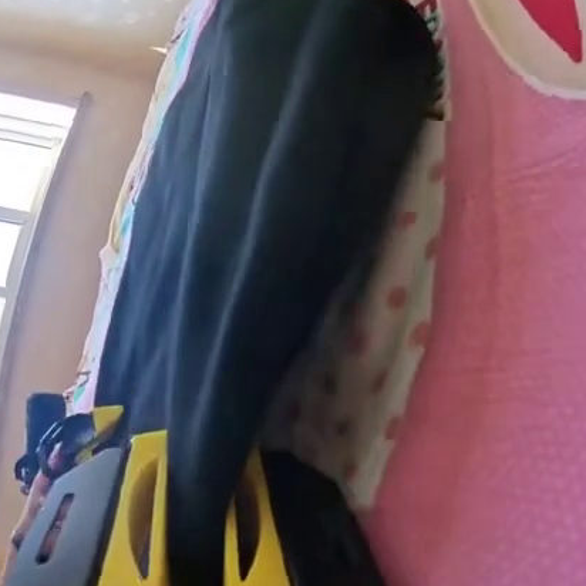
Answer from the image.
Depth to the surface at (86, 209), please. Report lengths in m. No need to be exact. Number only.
1.56
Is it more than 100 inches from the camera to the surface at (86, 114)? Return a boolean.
false
